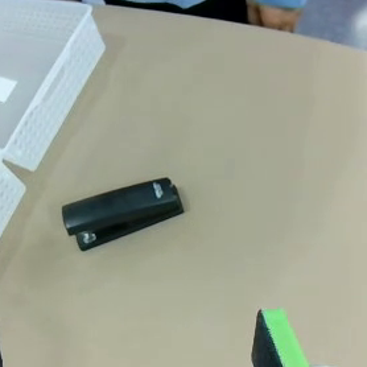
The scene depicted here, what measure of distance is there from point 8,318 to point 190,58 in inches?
14.62

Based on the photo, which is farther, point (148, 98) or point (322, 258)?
point (148, 98)

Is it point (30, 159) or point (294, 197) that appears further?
point (30, 159)

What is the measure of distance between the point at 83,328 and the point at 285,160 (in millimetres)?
268

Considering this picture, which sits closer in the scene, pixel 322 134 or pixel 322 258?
pixel 322 258

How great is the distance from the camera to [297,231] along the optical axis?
1.488 ft

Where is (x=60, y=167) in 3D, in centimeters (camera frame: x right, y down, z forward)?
(-14.6, -2.0, 55.4)

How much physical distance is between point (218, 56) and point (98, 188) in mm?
211

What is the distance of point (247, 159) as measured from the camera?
1.630ft

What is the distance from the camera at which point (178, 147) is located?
523mm

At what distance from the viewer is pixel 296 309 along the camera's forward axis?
425mm

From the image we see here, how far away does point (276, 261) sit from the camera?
0.447 m

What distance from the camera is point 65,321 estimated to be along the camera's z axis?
1.557 ft

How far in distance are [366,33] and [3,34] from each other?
1.352 meters

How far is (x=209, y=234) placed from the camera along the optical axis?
0.475 metres

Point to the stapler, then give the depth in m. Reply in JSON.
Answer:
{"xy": [121, 213], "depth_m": 0.459}

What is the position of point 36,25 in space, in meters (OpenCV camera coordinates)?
(-0.201, -0.222, 0.621)

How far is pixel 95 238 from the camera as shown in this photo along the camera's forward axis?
491mm
